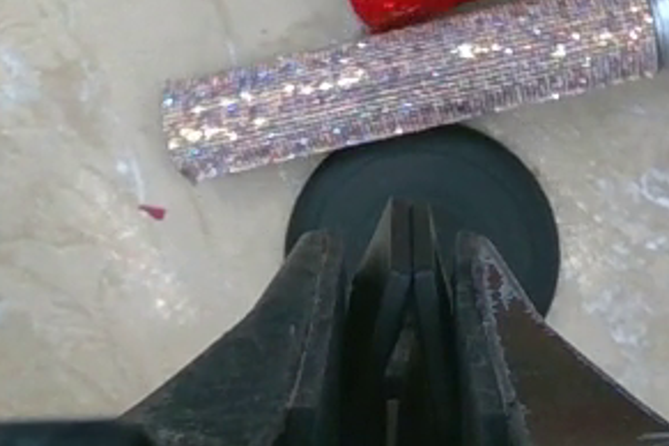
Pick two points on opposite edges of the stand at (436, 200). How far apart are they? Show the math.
Actual size ~ 10.1 cm
Edges: (313, 172), (557, 229)
Size in the image = sqrt((557 - 313)**2 + (229 - 172)**2) = 251 px
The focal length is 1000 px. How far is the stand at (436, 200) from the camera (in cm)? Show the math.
Depth = focal length * actual size / size in the image = 1000 * 10.1 / 251 = 40.2 cm
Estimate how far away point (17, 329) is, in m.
0.416
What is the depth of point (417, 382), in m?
0.124
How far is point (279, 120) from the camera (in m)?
0.375
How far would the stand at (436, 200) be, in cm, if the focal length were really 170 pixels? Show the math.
Depth = focal length * actual size / size in the image = 170 * 10.1 / 251 = 6.8 cm
